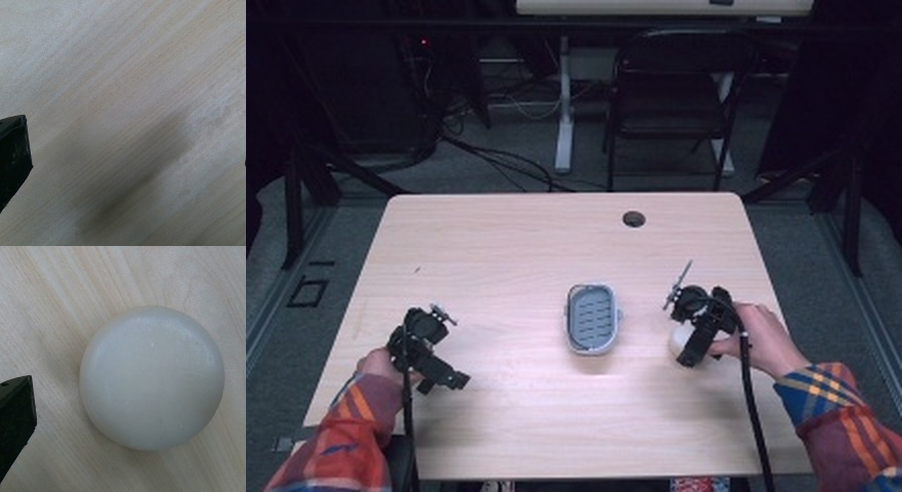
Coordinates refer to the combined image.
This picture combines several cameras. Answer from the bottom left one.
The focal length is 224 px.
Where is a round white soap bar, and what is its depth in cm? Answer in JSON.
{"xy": [152, 377], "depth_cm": 9.5}
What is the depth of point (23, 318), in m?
0.12
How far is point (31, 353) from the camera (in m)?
0.12
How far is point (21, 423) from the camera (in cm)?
7.7
